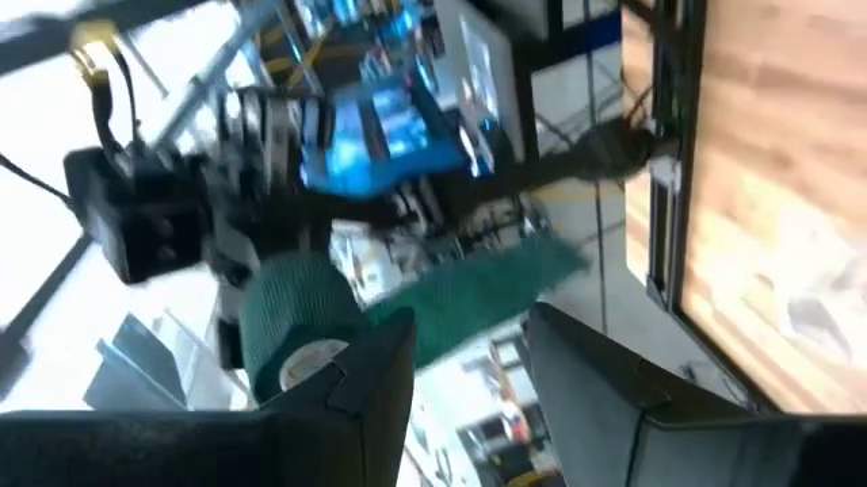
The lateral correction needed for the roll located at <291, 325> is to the left.
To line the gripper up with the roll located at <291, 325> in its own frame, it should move 0.066 metres to the left and 0.030 metres down.
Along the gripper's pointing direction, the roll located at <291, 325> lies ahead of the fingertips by 0.050 metres.
